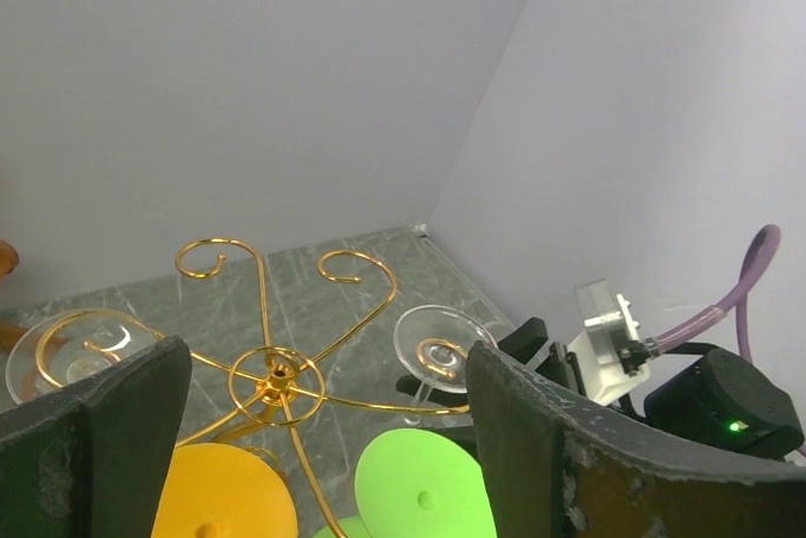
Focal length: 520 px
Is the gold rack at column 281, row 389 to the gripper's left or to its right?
Left.

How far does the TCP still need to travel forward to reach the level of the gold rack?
61 millimetres.

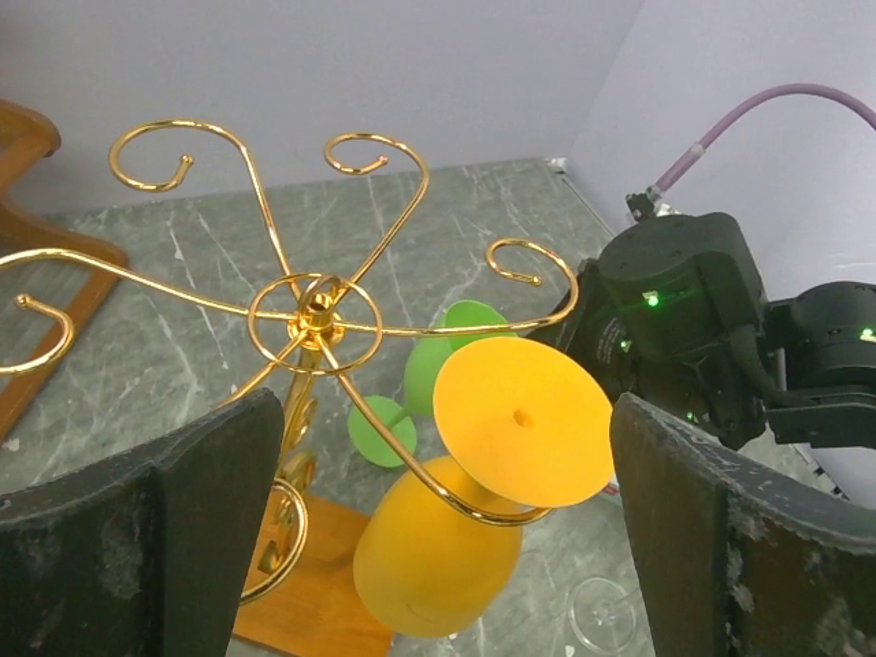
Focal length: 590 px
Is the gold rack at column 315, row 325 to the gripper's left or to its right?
Left.

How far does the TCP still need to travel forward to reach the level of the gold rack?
79 millimetres.

